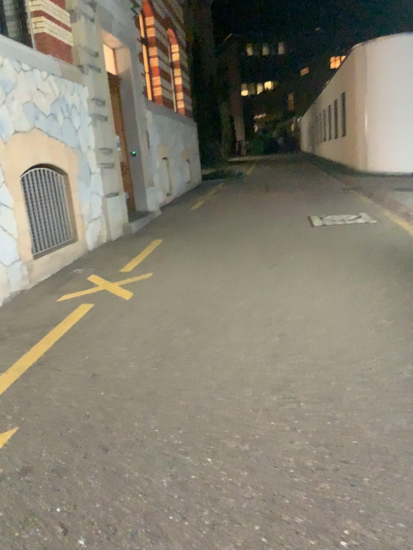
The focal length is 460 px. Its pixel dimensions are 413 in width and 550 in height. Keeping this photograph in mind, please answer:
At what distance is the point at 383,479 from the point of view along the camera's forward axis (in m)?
2.04

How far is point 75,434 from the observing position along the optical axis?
2.53 metres

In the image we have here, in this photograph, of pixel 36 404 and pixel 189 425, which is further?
pixel 36 404

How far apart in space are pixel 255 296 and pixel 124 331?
1.34 meters

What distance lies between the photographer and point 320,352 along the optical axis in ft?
10.7

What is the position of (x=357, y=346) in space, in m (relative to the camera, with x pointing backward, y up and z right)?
(-3.31, -0.55, 1.09)

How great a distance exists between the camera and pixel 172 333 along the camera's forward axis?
3785 millimetres

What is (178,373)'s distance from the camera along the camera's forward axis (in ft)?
10.2

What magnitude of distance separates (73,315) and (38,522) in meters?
2.50

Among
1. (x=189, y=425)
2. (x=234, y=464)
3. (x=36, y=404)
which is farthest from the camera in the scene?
(x=36, y=404)

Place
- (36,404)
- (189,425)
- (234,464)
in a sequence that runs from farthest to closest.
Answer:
(36,404)
(189,425)
(234,464)

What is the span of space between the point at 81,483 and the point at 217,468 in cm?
64

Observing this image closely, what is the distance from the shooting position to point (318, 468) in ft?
6.97

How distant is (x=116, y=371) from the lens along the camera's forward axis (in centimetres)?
320

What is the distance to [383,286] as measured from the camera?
177 inches

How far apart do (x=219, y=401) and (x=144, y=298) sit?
2062mm

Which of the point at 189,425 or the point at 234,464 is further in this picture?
the point at 189,425

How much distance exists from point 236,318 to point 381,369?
1.36 m

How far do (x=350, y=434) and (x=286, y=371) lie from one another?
728 millimetres

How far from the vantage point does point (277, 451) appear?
2.26m

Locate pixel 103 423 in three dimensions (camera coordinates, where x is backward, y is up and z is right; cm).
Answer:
(-260, -87, -58)

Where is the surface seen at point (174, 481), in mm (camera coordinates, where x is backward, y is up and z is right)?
(-2109, -975, -144)
